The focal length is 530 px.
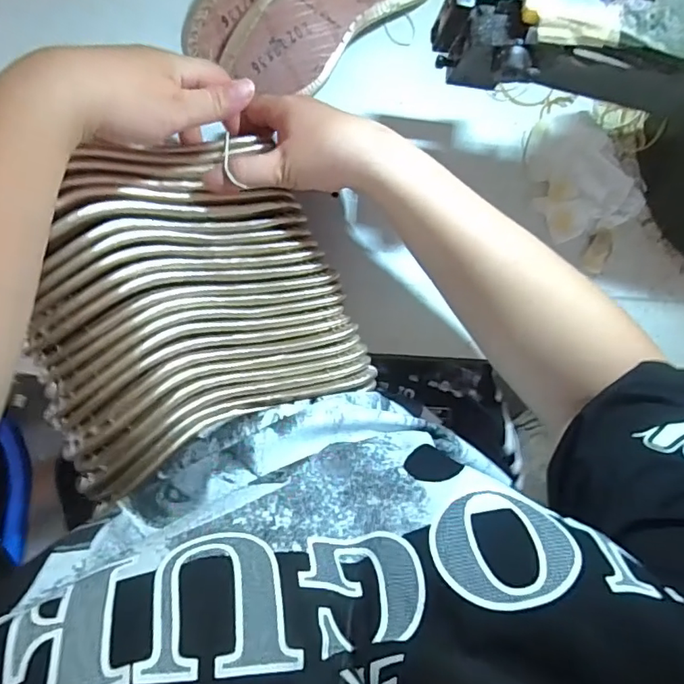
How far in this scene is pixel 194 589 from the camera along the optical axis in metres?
0.19

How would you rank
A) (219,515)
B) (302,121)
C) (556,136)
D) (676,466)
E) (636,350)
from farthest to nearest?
(556,136) → (302,121) → (636,350) → (676,466) → (219,515)

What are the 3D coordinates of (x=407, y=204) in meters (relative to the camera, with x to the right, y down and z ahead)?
(0.042, -0.087, 0.336)

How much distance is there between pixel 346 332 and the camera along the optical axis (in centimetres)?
40.8

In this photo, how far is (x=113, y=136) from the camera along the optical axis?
304mm

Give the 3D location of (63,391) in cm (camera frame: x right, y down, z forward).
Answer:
(-19.2, 3.4, 36.8)

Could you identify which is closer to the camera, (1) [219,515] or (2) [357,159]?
(1) [219,515]

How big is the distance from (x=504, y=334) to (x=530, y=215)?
18.5 cm

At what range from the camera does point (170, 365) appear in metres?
0.38

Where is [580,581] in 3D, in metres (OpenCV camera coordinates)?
(0.091, 0.091, 0.202)

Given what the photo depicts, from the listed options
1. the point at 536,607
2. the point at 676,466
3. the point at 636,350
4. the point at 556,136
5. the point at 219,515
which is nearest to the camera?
the point at 536,607

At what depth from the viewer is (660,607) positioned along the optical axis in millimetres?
198

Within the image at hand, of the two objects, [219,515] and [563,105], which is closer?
[219,515]

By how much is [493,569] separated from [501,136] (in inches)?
15.50

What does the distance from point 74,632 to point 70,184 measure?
27.9 centimetres

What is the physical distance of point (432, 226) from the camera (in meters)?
0.34

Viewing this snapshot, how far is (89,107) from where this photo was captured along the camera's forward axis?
285mm

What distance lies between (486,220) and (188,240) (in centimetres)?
21.3

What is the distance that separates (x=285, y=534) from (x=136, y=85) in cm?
25.7

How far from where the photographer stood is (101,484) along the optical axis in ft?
1.19

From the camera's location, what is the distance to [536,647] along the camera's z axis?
190 millimetres

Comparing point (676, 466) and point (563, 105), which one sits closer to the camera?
point (676, 466)

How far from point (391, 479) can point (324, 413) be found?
3.51 inches
